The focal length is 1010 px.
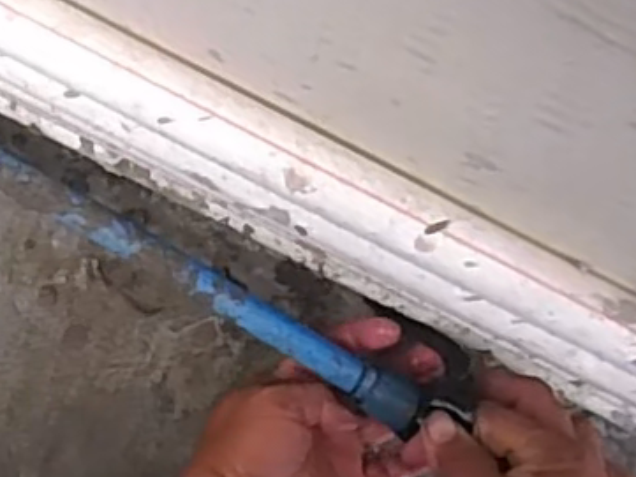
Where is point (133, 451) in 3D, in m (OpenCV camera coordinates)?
(-0.115, 0.134, 0.621)

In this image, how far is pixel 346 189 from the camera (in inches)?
14.46

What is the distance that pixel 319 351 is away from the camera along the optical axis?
0.57 metres

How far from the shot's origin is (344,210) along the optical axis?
37.0 centimetres

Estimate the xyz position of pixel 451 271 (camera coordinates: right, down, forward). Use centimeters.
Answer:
(4.5, 1.3, 38.4)

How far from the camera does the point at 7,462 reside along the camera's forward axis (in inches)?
23.56

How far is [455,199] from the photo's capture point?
38.5 cm

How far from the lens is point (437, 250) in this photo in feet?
1.25

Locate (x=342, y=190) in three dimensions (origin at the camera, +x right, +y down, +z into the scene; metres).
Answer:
(0.007, -0.016, 0.367)

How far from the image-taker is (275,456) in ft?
1.77

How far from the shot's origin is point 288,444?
0.54m

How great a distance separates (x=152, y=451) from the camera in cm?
62.5
